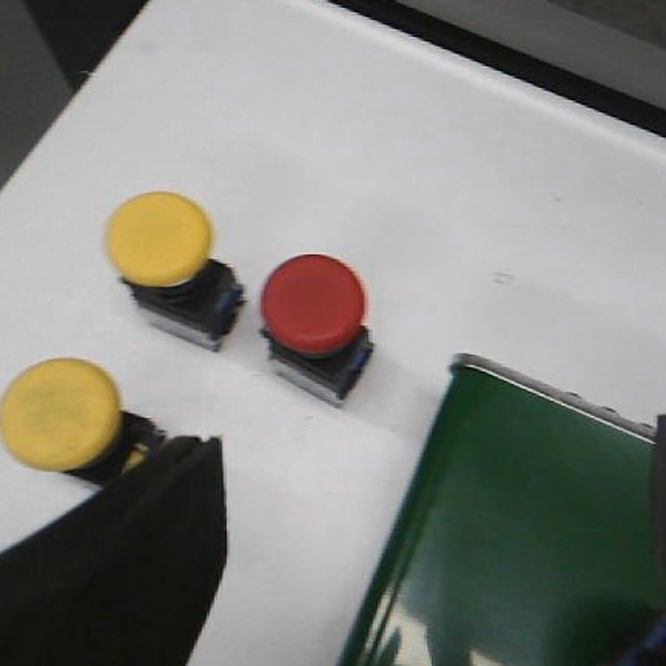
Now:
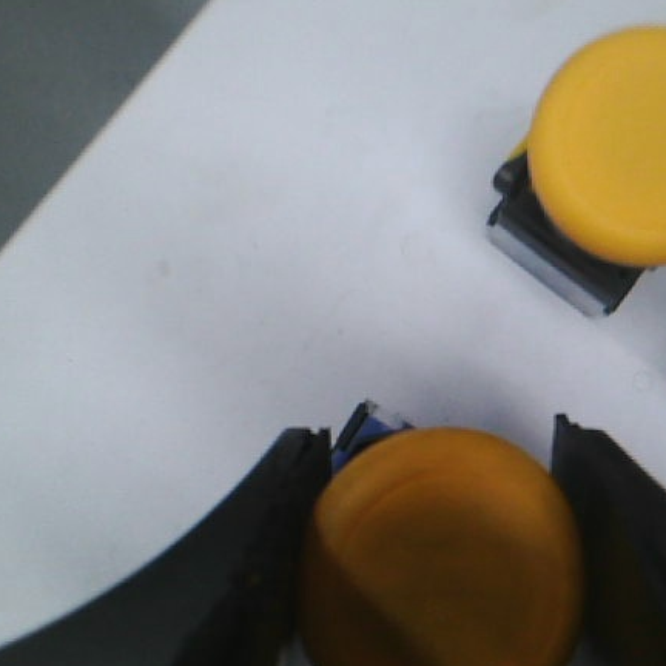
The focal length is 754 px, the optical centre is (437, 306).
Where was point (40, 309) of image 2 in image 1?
out of view
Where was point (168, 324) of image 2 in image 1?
out of view
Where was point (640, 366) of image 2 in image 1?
[251, 372]
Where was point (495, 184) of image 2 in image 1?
[121, 279]
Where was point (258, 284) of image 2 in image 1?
[7, 380]
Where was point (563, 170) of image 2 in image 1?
[117, 249]
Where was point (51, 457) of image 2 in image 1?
out of view
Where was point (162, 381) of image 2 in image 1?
out of view
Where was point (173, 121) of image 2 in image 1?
out of view
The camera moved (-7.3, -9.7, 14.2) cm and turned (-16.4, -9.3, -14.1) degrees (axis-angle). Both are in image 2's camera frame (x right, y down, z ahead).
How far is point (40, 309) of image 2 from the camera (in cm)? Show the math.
Same point in image 1: out of view, so can't triangulate
Estimated depth ≈ 19.5 cm
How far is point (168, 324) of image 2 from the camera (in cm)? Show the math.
Same point in image 1: out of view, so can't triangulate
Estimated depth ≈ 19.5 cm
